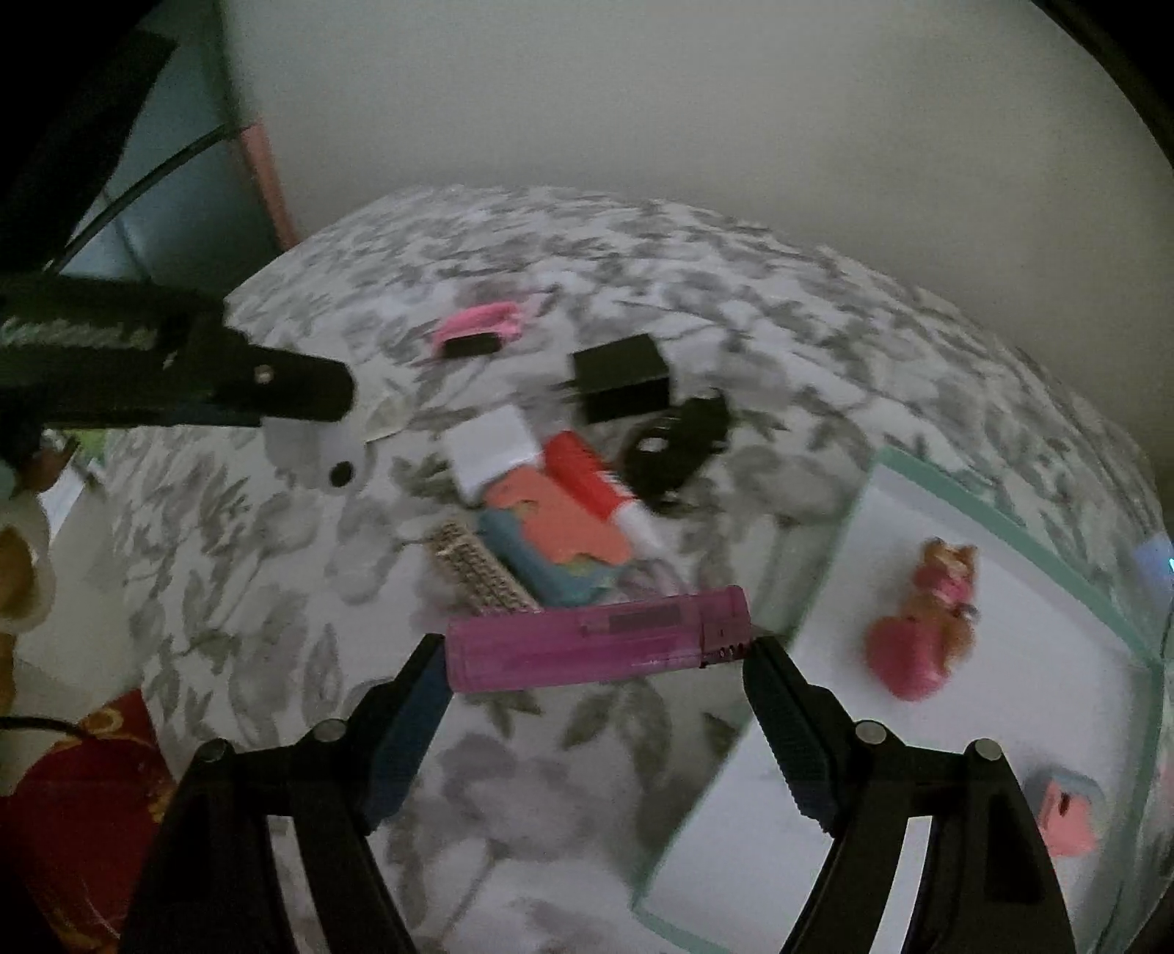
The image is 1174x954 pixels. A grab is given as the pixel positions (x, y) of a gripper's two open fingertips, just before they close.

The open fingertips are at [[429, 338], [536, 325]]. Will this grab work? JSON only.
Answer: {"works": true}

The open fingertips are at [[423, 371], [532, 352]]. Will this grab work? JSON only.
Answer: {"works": false, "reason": "misses"}

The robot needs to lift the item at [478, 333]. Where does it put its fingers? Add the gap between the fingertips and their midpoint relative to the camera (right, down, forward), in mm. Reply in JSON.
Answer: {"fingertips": [[423, 352], [536, 314]], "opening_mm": 89, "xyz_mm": [-85, -137, 308]}

